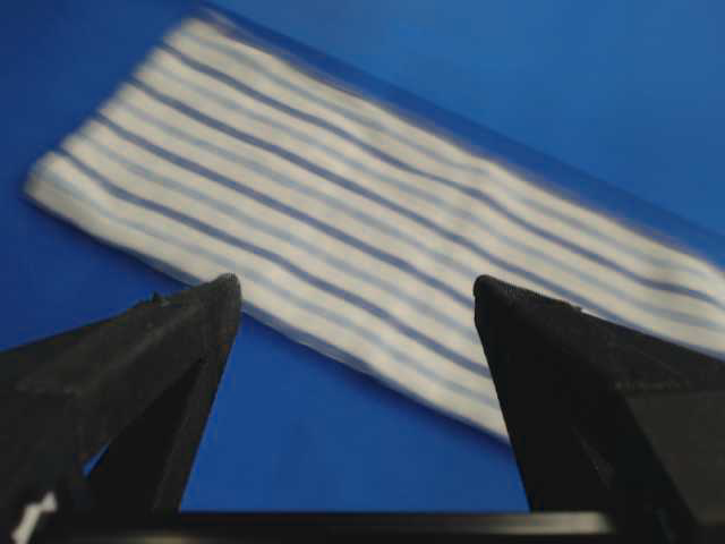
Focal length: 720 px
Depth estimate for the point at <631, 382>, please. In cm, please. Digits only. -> 9.7
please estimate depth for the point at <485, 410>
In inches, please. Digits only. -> 11.4
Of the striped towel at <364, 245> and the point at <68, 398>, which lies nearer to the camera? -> point at <68, 398>
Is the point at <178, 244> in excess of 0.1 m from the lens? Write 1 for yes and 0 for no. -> 1
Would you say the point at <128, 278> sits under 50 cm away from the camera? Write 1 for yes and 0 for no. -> 1
